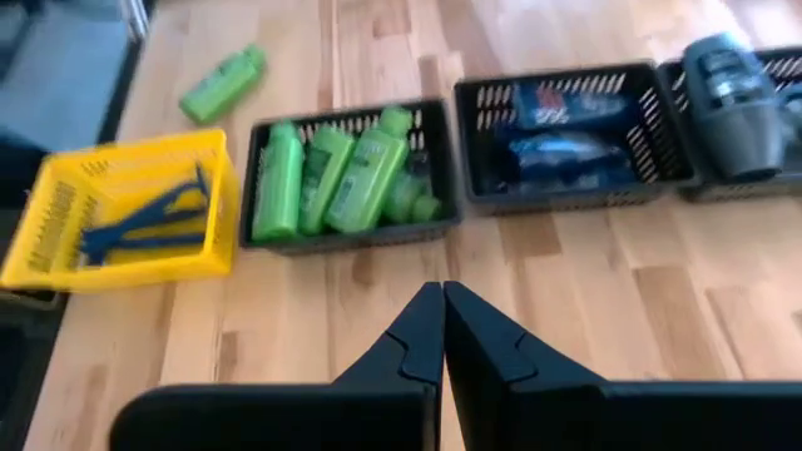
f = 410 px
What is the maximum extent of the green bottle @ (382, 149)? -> Somewhere around 9.9 centimetres.
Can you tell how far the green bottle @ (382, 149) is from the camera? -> Depth: 29.2 centimetres.
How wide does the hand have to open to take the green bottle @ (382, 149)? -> Maybe 3.4 centimetres.
